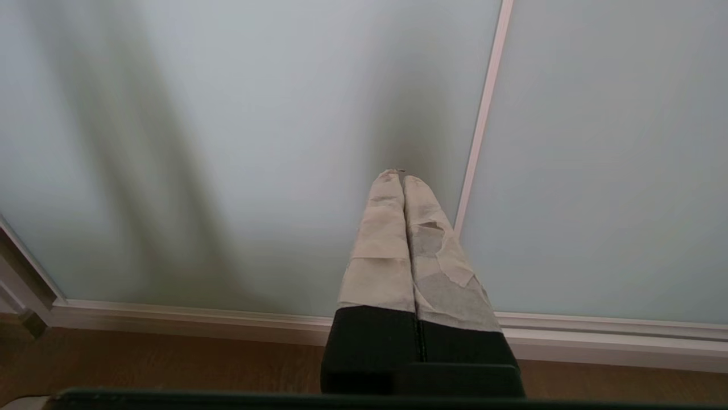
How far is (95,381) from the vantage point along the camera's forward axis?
0.687 meters

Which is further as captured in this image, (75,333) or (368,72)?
(75,333)

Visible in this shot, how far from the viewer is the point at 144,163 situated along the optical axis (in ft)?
1.792

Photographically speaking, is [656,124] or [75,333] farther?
[75,333]

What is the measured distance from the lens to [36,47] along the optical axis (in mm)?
451

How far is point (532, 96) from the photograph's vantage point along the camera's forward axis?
0.439 metres

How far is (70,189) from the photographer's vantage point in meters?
0.590

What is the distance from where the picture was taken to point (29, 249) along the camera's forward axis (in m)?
0.694

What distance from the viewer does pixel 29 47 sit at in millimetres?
452

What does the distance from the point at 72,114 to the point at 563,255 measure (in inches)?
29.27

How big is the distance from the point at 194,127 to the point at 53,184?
0.954 ft

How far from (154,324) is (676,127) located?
0.940 metres

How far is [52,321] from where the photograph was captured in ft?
2.588

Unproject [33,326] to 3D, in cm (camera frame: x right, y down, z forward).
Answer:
(-69.4, 25.6, 77.3)

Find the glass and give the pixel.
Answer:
(256,142)

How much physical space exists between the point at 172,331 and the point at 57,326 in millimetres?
260

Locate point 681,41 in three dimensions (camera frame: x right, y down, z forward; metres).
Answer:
(0.328, -0.169, 0.381)
